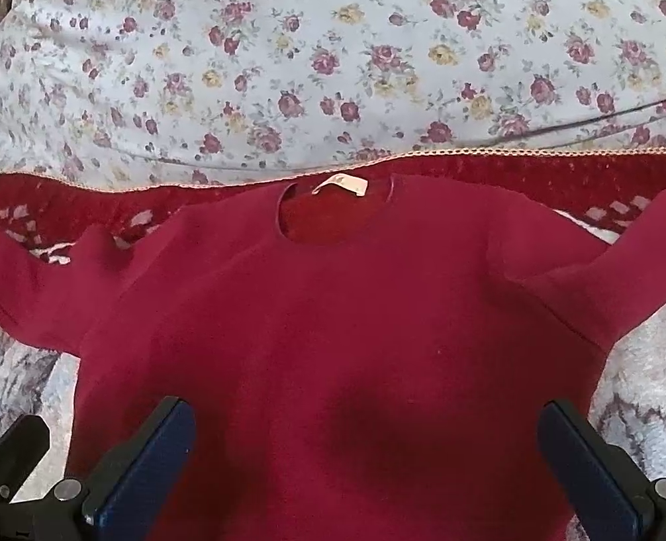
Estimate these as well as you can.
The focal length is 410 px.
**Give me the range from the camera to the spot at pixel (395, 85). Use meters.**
0.375 m

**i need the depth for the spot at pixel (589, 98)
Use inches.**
12.5 in

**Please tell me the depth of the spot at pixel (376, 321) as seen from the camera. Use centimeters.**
25.1 cm

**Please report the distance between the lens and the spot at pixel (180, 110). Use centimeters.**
45.1 cm

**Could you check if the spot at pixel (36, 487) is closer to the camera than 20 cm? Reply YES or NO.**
NO

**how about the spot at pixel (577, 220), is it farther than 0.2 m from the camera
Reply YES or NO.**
YES

